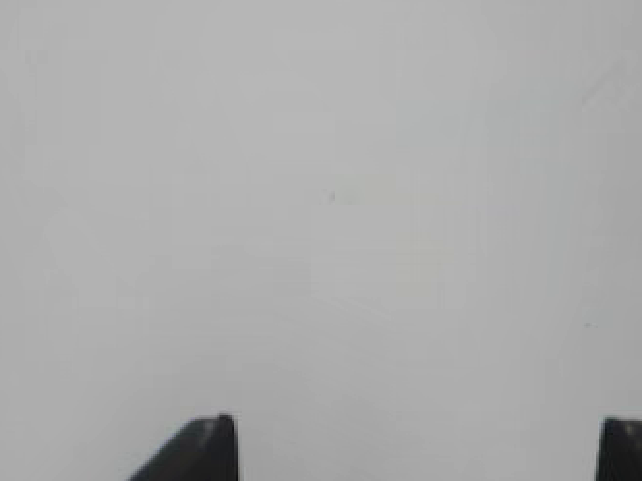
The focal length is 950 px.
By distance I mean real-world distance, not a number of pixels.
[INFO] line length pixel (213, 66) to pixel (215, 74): 7 mm
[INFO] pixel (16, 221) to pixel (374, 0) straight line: 236 mm
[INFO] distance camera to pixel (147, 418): 357 mm
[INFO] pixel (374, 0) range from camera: 538 mm
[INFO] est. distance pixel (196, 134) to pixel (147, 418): 155 mm
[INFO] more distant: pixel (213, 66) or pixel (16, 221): pixel (213, 66)
